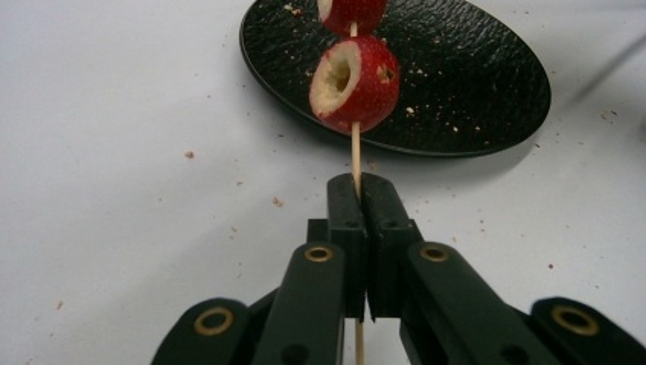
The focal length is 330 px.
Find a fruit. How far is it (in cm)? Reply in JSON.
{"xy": [355, 79], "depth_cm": 8.6}
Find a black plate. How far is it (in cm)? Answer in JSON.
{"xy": [476, 93], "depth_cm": 22.0}
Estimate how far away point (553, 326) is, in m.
0.054
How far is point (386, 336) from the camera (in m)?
0.126
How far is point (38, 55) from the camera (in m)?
0.206
